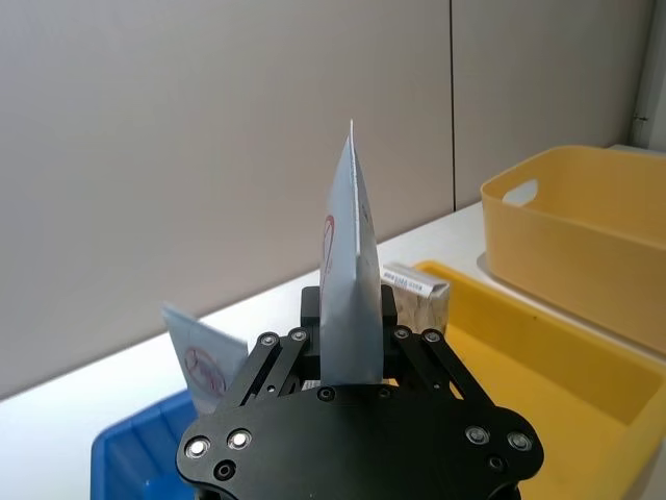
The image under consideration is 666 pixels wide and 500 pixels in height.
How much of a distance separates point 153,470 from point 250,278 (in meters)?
0.26

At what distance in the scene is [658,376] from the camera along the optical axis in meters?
0.30

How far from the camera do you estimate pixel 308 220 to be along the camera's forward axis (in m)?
0.57

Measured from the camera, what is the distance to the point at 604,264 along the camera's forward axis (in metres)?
0.39

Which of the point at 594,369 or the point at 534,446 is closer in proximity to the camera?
the point at 534,446

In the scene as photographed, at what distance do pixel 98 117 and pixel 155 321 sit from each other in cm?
24.4

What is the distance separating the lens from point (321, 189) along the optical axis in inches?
22.08

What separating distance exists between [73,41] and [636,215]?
0.65 m

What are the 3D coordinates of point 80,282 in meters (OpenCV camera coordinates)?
(-0.271, 0.034, 0.437)

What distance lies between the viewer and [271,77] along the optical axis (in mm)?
465

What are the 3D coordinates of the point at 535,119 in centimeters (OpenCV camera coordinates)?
(36.2, -23.5, 72.5)

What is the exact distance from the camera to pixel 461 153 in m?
0.67

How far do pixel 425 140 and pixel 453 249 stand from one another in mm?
172

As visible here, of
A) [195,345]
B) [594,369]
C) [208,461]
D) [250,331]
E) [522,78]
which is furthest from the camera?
[522,78]

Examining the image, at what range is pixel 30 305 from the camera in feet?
1.37

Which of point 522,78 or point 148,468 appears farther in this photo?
point 522,78

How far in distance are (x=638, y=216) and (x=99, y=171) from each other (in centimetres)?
63.4

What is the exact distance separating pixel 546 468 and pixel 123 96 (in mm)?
496

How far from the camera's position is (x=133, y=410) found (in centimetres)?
42.0

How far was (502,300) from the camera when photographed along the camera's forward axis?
39.0 centimetres

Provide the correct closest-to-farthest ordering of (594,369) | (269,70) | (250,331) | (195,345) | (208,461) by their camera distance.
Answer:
(208,461)
(195,345)
(594,369)
(269,70)
(250,331)

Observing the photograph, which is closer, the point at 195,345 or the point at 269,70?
the point at 195,345

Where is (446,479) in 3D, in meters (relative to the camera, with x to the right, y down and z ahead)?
(0.027, 0.054, 0.097)
